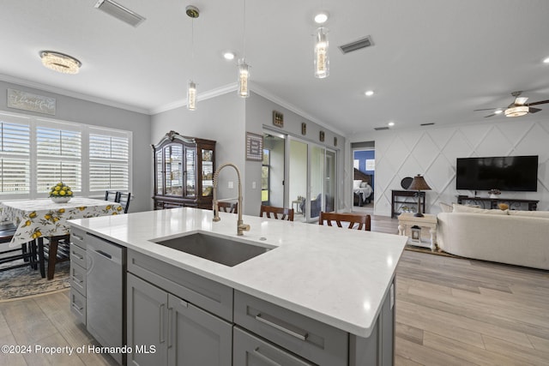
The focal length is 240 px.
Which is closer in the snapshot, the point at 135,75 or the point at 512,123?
the point at 135,75

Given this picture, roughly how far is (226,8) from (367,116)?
14.7 ft

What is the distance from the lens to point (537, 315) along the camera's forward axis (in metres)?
2.08

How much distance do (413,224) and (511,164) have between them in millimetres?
3979

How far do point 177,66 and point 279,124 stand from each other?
1.92 meters

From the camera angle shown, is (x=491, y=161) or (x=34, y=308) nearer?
(x=34, y=308)

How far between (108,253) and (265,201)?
3359 millimetres

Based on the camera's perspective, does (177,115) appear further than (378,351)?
Yes

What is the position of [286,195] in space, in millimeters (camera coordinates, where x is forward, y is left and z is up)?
(4789, -253, -262)

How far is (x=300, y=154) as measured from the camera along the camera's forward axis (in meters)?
5.46

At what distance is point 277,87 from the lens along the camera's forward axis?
3830 mm

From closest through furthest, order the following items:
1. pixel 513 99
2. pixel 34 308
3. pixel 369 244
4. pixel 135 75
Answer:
pixel 369 244
pixel 34 308
pixel 135 75
pixel 513 99

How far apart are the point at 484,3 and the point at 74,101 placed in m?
5.77

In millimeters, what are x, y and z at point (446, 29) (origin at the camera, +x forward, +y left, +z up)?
(2316, -1693, 1511)

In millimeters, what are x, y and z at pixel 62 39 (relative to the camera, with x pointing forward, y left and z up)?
(2527, 2280, 1547)

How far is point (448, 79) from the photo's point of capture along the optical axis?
11.4 ft

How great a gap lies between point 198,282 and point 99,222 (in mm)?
1351

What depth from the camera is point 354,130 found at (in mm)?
7355

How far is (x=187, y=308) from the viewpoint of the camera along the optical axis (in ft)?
3.43

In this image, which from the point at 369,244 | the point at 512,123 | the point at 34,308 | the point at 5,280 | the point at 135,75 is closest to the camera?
the point at 369,244

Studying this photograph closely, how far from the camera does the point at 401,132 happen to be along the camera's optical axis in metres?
7.12

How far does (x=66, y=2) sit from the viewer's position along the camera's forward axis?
77.9 inches

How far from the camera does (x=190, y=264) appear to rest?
1.01 metres
